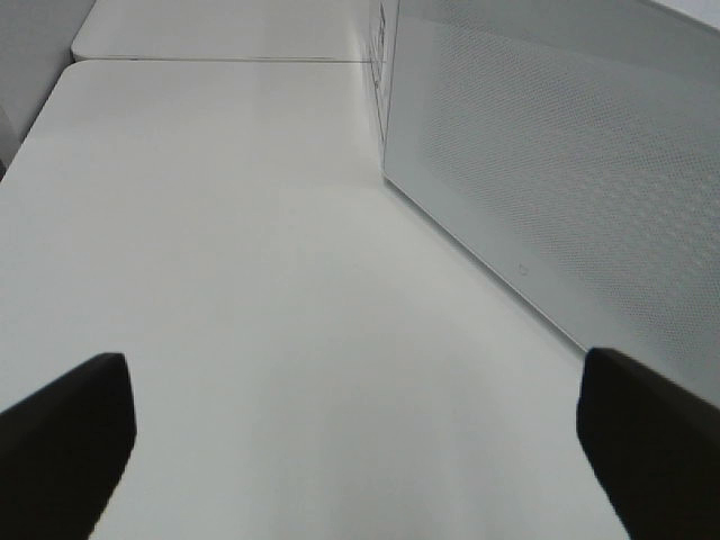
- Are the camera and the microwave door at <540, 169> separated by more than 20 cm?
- Yes
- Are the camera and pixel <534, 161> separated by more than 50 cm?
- No
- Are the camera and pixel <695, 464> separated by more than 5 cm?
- Yes
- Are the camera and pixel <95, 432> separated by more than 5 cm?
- Yes
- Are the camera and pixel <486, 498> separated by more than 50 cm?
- No
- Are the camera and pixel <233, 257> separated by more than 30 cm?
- Yes
